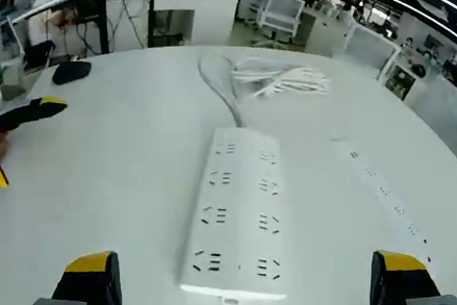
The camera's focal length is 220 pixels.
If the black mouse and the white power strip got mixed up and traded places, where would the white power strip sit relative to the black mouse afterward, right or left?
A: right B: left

B

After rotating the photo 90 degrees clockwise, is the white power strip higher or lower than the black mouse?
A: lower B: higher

A

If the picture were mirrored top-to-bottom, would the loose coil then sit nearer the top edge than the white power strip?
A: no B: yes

A

